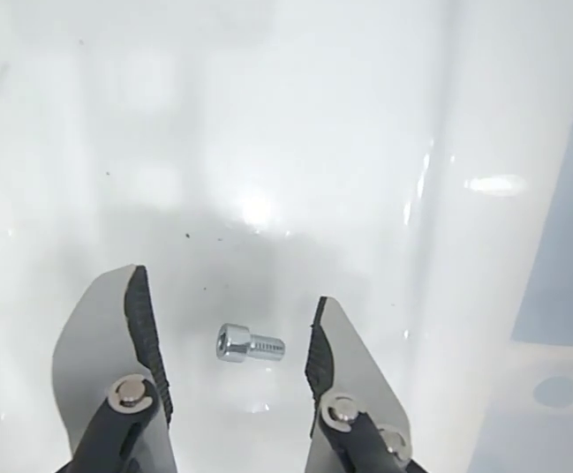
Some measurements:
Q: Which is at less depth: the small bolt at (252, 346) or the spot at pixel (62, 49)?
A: the spot at pixel (62, 49)
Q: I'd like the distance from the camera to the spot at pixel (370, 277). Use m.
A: 0.143 m
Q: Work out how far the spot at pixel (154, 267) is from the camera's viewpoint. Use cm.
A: 13.2 cm
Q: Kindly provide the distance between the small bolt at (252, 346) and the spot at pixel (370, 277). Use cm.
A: 4.6 cm
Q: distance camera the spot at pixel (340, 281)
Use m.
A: 0.142 m
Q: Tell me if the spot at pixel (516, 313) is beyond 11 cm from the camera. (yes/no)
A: yes
